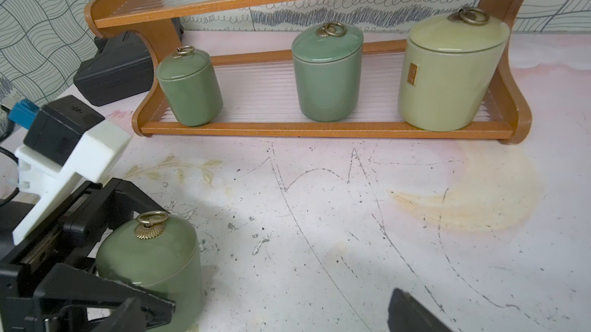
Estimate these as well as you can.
The green canister @ <147, 255> lies to the gripper's left.
The green jar @ <327, 47> lies to the gripper's right.
In this image, the depth of the green jar @ <327, 47> is roughly 0.272m.
